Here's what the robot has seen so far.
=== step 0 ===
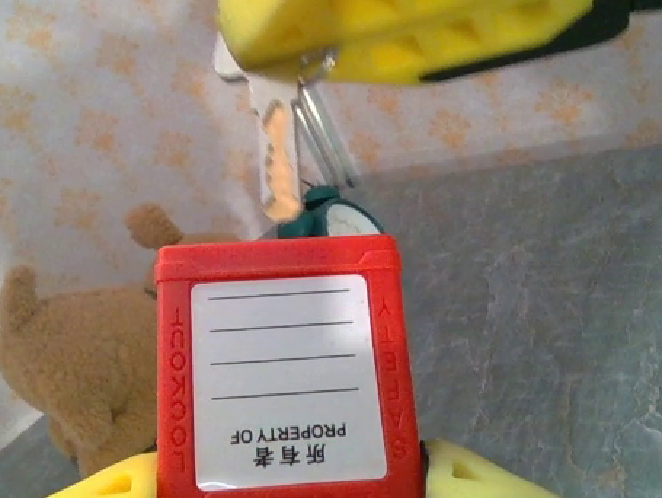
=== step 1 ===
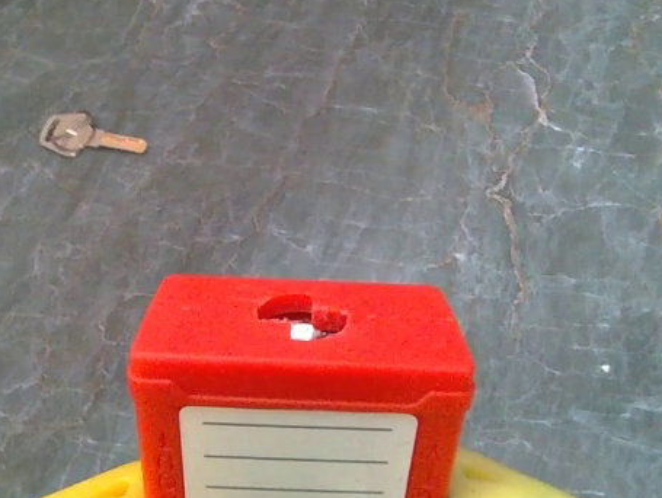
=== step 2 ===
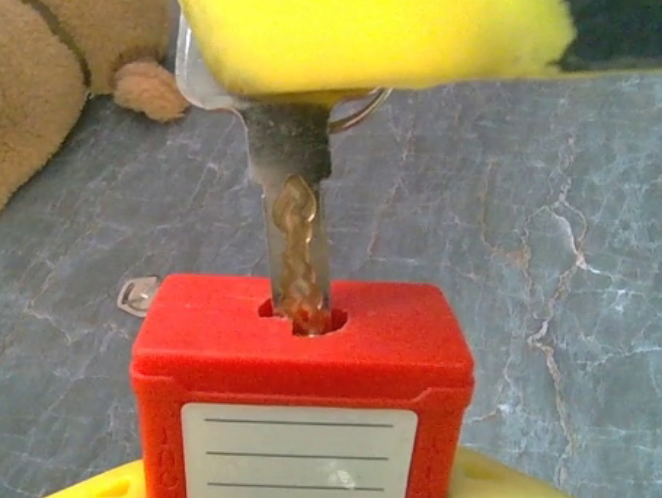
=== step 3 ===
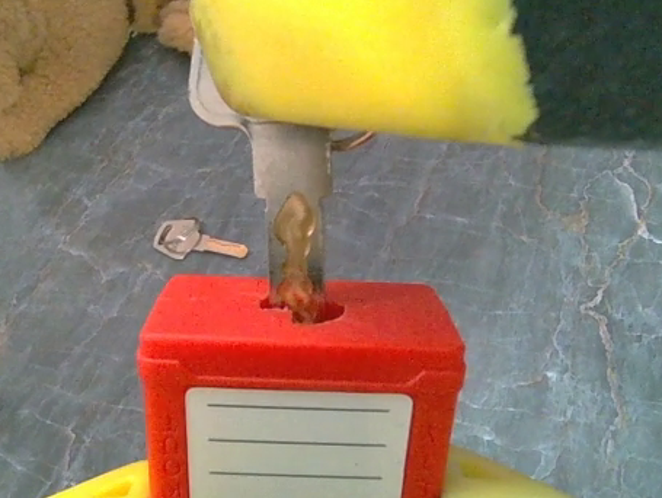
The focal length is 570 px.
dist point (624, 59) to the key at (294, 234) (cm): 4.0
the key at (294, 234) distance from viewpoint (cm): 7.0
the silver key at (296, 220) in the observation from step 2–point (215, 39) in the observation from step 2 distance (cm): 2.2
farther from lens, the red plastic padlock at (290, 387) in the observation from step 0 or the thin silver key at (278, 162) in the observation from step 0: thin silver key
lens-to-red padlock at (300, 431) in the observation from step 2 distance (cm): 6.7
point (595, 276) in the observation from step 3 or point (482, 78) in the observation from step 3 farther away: point (595, 276) in the observation from step 3
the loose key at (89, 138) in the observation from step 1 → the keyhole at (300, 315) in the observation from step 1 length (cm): 22.2
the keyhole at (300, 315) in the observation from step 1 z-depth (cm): 7.8
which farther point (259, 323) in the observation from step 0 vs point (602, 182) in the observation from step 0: point (602, 182) in the observation from step 0
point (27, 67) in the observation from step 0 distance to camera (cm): 58.8
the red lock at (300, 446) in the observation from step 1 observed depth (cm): 6.8
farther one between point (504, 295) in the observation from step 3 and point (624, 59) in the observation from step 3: point (504, 295) in the observation from step 3
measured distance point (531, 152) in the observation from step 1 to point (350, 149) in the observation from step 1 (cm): 7.8
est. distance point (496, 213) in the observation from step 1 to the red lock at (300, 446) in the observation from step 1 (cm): 18.9
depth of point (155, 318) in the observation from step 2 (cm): 7.0
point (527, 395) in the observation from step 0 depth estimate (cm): 31.9
